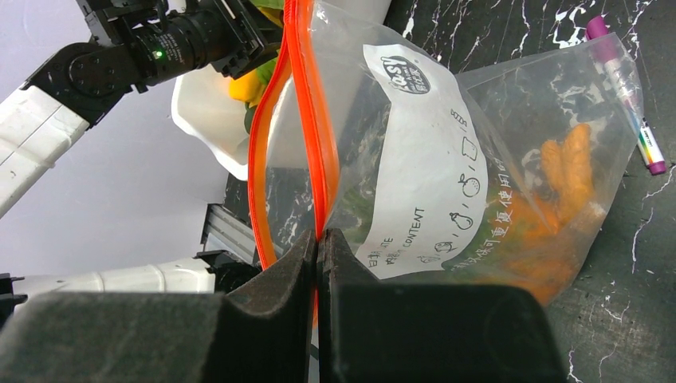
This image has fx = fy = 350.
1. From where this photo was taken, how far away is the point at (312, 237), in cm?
approximately 13.9 cm
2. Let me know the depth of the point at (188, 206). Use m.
approximately 0.745 m
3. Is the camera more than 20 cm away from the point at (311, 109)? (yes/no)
no
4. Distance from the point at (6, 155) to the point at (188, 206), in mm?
approximately 466 mm
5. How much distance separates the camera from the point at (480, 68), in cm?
approximately 36.6 cm
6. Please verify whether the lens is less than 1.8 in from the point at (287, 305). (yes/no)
no
